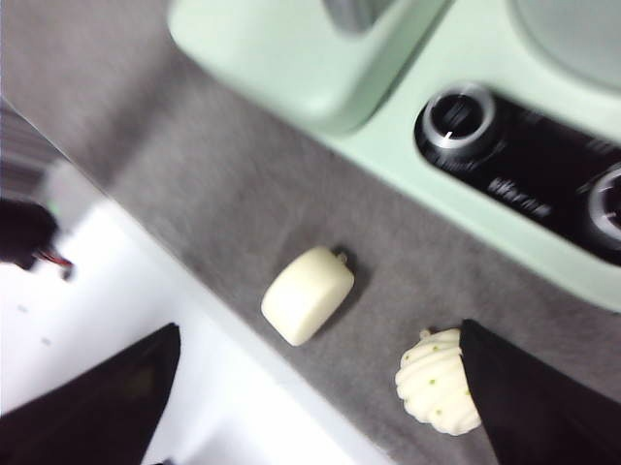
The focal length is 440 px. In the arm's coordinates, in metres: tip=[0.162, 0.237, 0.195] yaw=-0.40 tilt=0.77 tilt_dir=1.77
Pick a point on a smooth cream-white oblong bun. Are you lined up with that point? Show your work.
Smooth cream-white oblong bun: pixel (308, 294)
Spot straight below the gripper: (442, 339)
Error right in the image ≈ -0.077 m
Error up in the image ≈ 0.026 m
Image right, in the arm's axes = (cos(yaw), sin(yaw)) = (cos(-0.40), sin(-0.40)) = (0.921, -0.389)
Image up, in the arm's axes = (-sin(yaw), cos(yaw)) = (0.389, 0.921)
Move = error right · image right + error up · image up = -0.077 · (0.921, -0.389) + 0.026 · (0.389, 0.921) = (-0.061, 0.054) m
Target = tip + move = (0.162, 0.237) + (-0.061, 0.054) = (0.101, 0.291) m
Length of the move = √((-0.061)² + 0.054²) = 0.081 m
Lined up (within 0.02 m)? 0.081 ≥ 0.02, so no
